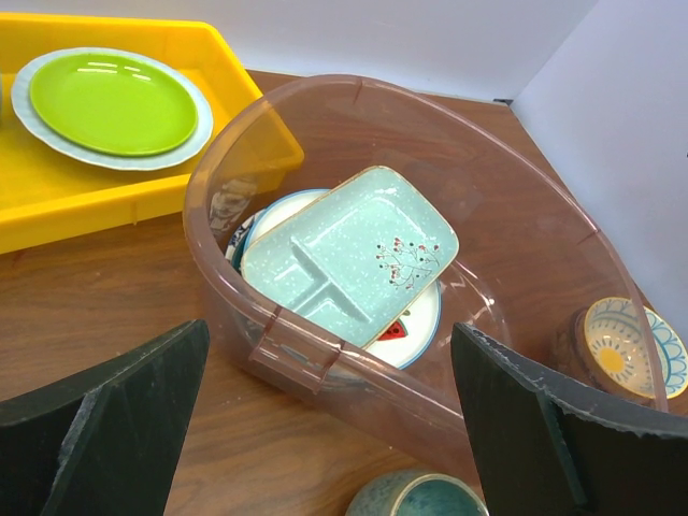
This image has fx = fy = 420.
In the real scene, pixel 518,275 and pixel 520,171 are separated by 13.5 centimetres, point to point.
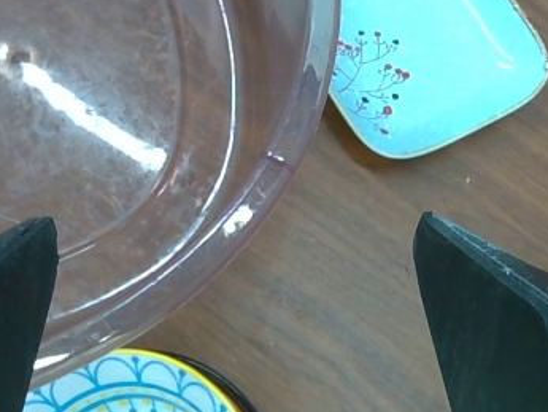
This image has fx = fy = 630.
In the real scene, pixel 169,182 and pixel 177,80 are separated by 6.7 centimetres, point to point.
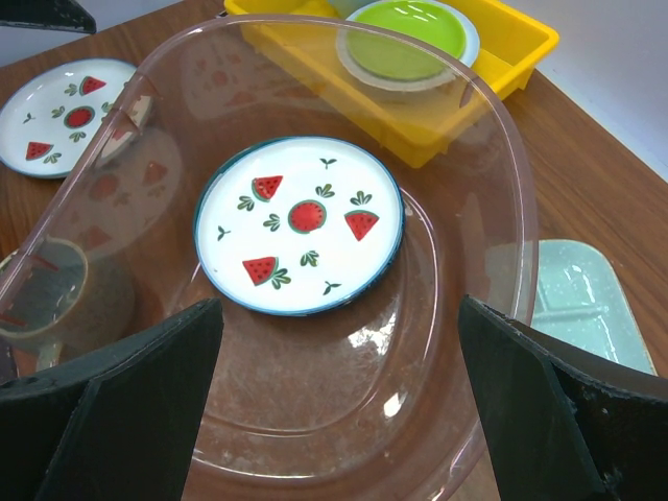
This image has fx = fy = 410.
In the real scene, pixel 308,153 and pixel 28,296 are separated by 28.1 centimetres, point to point.
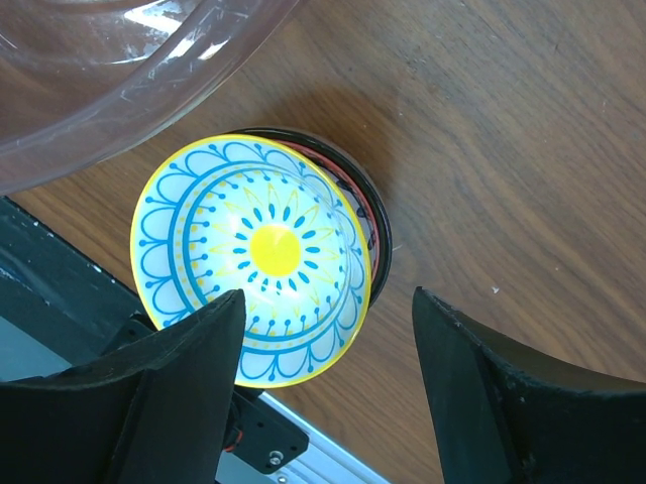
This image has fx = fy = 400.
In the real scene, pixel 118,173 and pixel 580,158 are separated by 30.8 centimetres, point to point.
